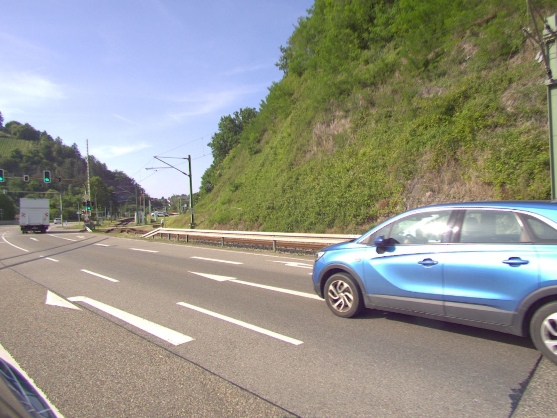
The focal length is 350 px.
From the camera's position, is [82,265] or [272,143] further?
[272,143]

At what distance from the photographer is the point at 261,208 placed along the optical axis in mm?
26618

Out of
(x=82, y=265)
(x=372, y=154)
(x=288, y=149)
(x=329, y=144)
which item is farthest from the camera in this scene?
(x=288, y=149)

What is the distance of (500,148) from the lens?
14524 millimetres

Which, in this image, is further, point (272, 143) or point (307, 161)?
point (272, 143)

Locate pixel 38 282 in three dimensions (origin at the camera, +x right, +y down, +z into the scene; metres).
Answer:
(-5.83, 1.73, 8.69)

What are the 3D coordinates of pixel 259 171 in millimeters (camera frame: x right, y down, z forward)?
(-2061, -3951, 37816)

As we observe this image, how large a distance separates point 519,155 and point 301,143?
19.9 metres

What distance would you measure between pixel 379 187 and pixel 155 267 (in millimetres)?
12539

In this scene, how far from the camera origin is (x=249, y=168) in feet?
139

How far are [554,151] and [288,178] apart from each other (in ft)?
58.0

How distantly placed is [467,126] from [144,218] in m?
59.2

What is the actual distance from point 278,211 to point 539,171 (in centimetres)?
1545

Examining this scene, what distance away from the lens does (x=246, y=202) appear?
108 feet

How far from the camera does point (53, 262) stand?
44.6 feet

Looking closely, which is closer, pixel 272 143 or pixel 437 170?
pixel 437 170

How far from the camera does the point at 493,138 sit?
15300 millimetres

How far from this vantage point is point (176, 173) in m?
35.1

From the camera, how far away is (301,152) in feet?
94.8

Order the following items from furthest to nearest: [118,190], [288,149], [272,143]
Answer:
[118,190] > [272,143] > [288,149]

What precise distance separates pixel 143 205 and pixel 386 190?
55721 mm

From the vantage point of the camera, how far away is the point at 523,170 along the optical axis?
12975mm

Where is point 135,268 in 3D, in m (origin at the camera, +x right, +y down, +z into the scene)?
(-4.33, 1.76, 10.74)
